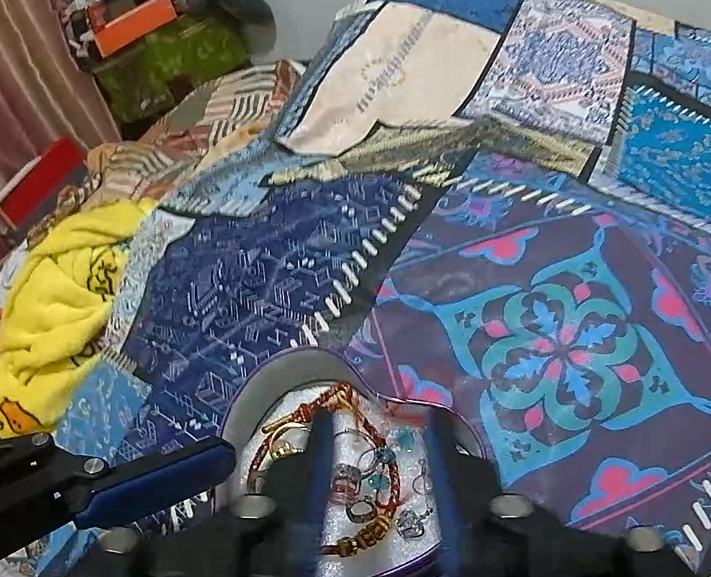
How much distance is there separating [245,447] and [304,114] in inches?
15.74

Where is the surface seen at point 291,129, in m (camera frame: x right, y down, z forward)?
(-0.070, -0.174, 0.461)

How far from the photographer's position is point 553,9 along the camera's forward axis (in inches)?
19.34

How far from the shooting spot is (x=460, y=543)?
6.8cm

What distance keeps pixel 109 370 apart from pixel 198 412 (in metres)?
0.17

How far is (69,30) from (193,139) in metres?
1.07

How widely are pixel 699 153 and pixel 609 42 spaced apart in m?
0.20

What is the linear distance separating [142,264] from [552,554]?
37.0 cm

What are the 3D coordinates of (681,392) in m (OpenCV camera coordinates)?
(0.132, 0.041, 0.142)

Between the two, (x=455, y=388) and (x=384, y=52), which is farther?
(x=384, y=52)

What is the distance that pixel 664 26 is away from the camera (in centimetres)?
43.7

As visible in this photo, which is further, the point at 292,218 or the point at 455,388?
the point at 292,218

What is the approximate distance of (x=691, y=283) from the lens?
6.77 inches

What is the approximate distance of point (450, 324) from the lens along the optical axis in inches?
7.72

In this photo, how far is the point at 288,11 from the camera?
4.511 feet

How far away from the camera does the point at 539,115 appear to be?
1.329ft

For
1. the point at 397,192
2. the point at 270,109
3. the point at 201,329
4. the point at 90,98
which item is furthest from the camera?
the point at 90,98

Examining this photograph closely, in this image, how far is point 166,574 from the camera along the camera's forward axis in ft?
0.21

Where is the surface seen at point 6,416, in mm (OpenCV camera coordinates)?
(-347, 119, 325)

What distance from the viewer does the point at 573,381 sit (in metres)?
0.16

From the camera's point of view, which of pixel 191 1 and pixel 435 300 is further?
pixel 191 1

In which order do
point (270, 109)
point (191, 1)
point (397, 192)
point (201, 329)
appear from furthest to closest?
point (191, 1), point (270, 109), point (397, 192), point (201, 329)

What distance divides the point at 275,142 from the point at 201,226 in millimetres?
150
